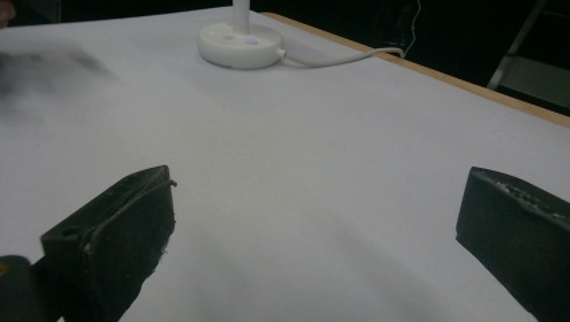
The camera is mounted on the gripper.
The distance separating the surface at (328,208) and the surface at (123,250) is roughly 15.8cm.
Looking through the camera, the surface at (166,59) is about 38.2cm away.
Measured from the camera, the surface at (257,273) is 16.5cm away.
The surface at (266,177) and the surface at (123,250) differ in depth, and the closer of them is the surface at (123,250).
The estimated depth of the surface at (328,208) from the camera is 20.8cm.
